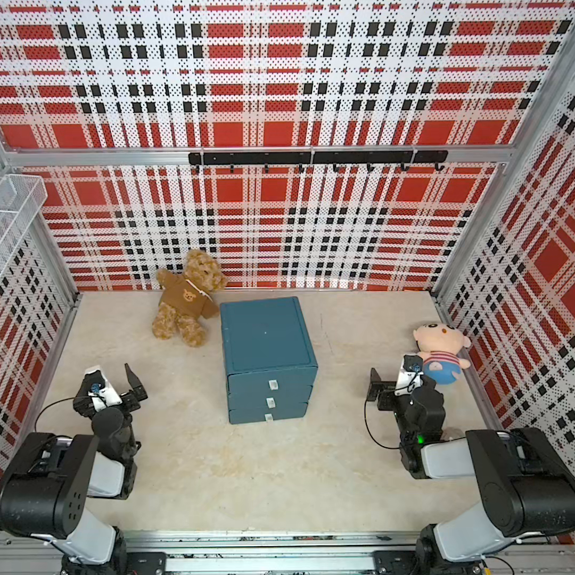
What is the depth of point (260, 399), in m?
0.868
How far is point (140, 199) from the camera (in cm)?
103.3
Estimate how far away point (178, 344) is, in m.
1.107
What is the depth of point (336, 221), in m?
1.102
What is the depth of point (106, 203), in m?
1.045
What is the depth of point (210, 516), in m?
0.816
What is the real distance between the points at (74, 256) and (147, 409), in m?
0.542
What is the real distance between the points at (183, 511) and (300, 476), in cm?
26.6
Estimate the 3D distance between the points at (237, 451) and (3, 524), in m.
0.544
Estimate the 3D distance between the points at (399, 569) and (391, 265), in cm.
83.0
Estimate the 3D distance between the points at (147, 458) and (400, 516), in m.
0.569
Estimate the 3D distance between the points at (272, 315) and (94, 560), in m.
0.568
